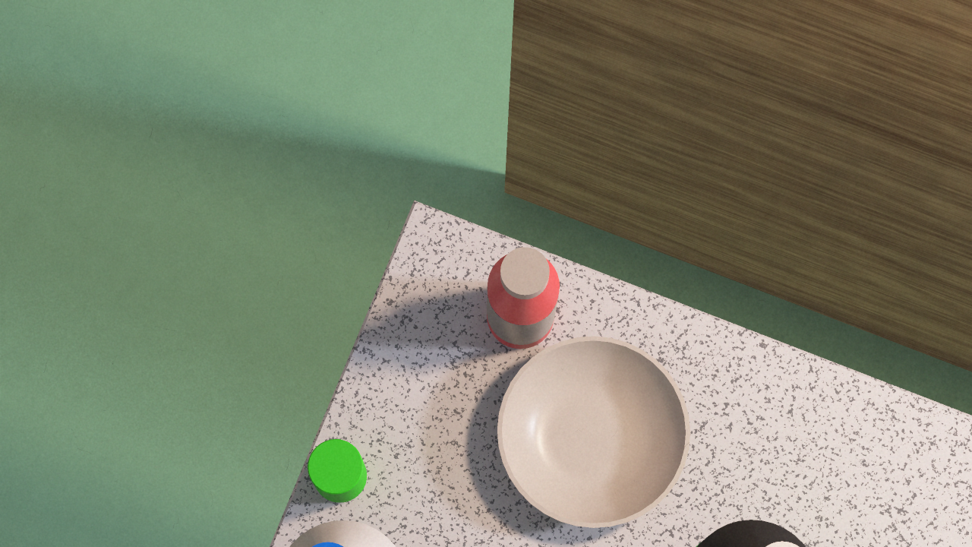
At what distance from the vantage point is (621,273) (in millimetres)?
2158

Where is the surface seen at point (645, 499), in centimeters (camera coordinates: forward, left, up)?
(132.7, -10.4, -14.7)

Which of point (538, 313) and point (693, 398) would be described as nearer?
point (538, 313)

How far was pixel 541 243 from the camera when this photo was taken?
2.17m

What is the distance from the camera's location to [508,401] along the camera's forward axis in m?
1.33

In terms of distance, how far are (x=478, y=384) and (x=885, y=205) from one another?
523 millimetres

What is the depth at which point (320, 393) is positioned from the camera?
6.983 feet

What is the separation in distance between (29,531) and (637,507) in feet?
3.16

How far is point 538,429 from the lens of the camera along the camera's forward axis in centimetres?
135.3

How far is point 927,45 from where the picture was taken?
1.38m

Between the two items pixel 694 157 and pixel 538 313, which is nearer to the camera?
pixel 538 313

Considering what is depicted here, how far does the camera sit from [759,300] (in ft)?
7.06

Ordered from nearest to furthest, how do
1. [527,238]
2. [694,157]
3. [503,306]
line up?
[503,306] → [694,157] → [527,238]

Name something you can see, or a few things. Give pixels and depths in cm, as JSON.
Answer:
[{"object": "cylinder", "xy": [337, 470], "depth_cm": 130.2}, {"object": "bottle", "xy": [522, 298], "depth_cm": 124.9}]

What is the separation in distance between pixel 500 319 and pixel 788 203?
0.60 metres

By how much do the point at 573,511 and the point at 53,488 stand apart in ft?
3.05

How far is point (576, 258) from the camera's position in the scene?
7.091 ft

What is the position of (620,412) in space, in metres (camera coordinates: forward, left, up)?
(1.357, -0.090, -0.093)
